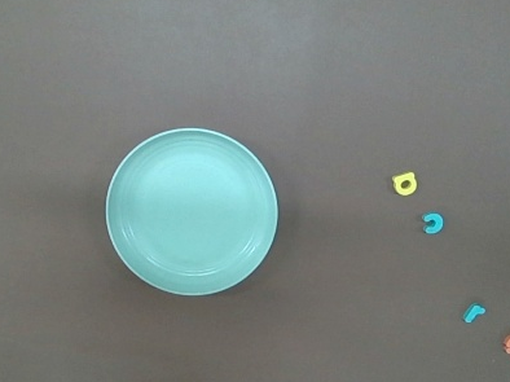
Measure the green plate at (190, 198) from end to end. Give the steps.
Actual size ≈ 19.8 cm
Edges: (106, 211), (277, 211)
Apparent size = 277 − 106 = 171 px
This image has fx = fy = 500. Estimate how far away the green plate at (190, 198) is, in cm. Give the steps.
Distance = focal length × actual size ÷ apparent size = 500 × 19.8 ÷ 171 = 57.9 cm
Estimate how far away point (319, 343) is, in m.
0.641
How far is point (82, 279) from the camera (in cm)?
63.1
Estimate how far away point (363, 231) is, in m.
0.603
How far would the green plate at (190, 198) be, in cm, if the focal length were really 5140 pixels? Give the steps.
Distance = focal length × actual size ÷ apparent size = 5140 × 19.8 ÷ 171 = 595.2 cm
